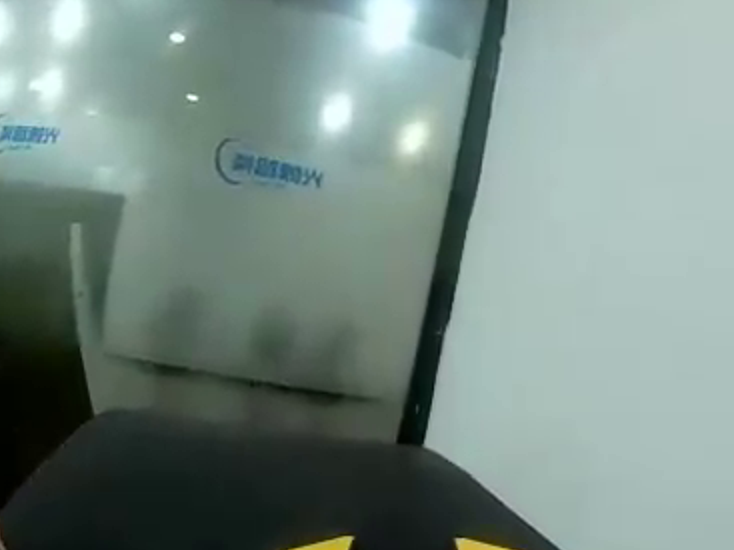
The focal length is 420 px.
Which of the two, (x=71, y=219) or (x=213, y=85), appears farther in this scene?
(x=213, y=85)

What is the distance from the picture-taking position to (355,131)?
939 millimetres

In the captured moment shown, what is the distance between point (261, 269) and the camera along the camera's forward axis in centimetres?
88.5

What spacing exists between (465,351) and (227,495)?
551mm

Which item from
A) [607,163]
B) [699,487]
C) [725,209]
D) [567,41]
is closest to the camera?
[699,487]

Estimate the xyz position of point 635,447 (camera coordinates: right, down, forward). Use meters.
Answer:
(0.312, 0.192, 0.390)

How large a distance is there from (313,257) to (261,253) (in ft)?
0.37

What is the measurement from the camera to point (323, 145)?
92.0 cm

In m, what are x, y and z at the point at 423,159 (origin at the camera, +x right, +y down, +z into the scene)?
(0.127, -0.279, 0.979)

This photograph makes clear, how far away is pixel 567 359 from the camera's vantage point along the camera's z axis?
0.55 m

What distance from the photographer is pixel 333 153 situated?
0.93 meters

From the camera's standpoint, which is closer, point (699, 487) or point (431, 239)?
point (699, 487)

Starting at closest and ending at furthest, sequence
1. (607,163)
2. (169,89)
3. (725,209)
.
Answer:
(725,209)
(607,163)
(169,89)

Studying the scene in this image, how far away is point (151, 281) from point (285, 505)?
0.58 metres

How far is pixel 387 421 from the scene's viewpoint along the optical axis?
3.096 feet

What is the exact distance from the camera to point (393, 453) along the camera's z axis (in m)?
0.79

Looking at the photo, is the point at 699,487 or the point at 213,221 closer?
the point at 699,487

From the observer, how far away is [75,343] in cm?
77.4

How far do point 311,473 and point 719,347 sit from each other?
0.59 metres

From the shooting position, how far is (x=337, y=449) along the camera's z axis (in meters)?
0.74

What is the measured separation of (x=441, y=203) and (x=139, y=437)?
0.80 metres

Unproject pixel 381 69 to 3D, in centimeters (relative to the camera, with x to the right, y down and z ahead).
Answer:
(2.2, -51.2, 95.8)

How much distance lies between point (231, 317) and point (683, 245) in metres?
0.82
